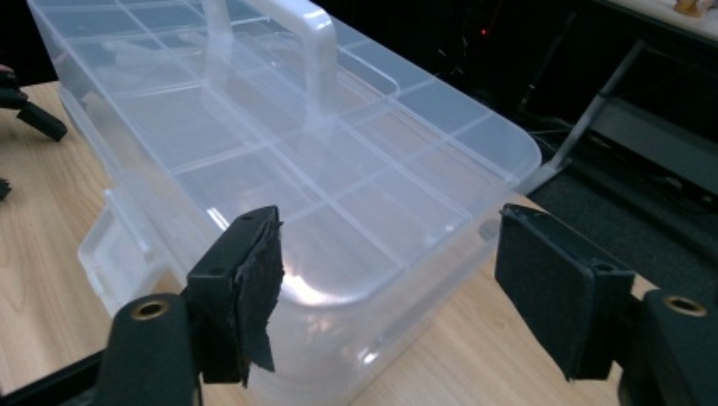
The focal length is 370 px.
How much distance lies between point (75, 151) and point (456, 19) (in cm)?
161.6

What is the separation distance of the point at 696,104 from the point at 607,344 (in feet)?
6.062

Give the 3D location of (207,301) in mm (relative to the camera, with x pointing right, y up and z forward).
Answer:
(-27, -18, 67)

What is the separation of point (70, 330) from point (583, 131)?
1.682 meters

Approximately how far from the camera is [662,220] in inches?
60.08

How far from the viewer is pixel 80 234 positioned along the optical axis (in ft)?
1.065

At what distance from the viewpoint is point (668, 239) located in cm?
145.3

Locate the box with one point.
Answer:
(280, 153)

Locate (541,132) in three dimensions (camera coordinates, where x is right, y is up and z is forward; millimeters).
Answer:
(909, 349, 1825)

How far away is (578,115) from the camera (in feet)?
6.014

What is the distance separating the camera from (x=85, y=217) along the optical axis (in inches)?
13.29

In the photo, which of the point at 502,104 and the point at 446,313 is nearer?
the point at 446,313

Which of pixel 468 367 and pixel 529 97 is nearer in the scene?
pixel 468 367

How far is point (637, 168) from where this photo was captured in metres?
1.739

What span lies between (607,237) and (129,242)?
1612 millimetres

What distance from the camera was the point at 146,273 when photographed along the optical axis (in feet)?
0.712

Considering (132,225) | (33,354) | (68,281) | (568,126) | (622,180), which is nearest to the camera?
(132,225)

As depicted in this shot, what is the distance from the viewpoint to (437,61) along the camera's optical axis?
1.685 meters
